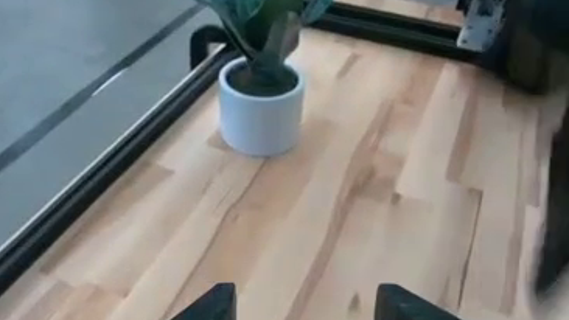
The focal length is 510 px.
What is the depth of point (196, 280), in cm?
40.3
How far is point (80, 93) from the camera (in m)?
2.024
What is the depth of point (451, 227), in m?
0.434
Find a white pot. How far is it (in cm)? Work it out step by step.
Position in the image: (260, 118)
Edges: (219, 107), (302, 107)
Apparent span = 302 - 219 = 83 px
Real span ≈ 8.0 cm
Depth = focal length × real span / apparent span = 510 × 8.0 / 83 = 49.2 cm
